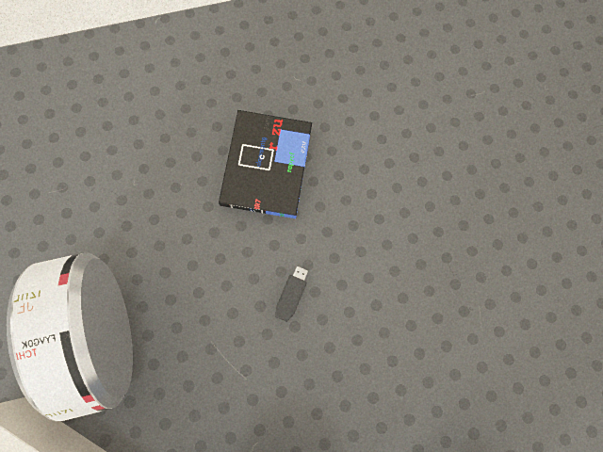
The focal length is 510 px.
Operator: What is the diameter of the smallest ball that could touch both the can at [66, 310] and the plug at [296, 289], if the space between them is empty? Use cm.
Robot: about 8.9 cm
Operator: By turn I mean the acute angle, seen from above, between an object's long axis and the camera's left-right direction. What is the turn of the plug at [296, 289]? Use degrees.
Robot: about 67°
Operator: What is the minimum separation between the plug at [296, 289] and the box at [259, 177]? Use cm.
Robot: about 3.2 cm
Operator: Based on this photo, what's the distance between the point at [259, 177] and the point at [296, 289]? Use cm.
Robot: about 7.7 cm
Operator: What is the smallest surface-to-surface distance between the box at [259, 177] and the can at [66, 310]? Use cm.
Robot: about 7.8 cm
